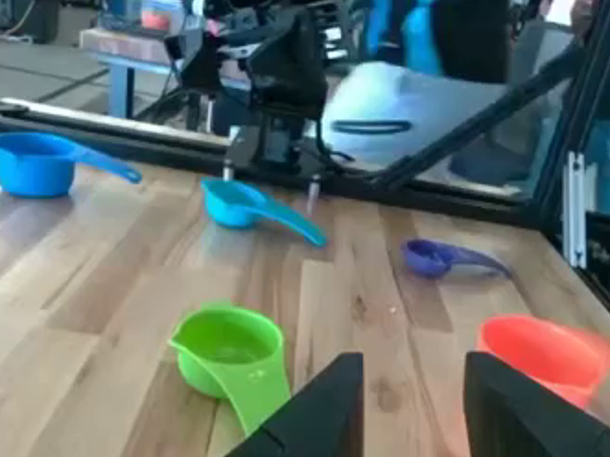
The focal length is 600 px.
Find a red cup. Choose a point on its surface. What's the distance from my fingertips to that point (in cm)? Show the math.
Where the fingertips would meet: at (422, 382), depth ~ 11.0 cm
Red cup: at (566, 356), depth ~ 40.7 cm
Ahead = object depth - fingertip depth = 40.7 - 11.0 = 29.7 cm
Right of the fingertips ~ 12.6 cm
Down from the fingertips ~ 3.4 cm
Total distance = sqrt(ahead**2 + right**2 + down**2) = sqrt(29.7**2 + 12.6**2 + 3.4**2) = 32.4 cm
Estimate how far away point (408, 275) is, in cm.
59.3
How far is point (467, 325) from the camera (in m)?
0.524
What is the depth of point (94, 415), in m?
0.335
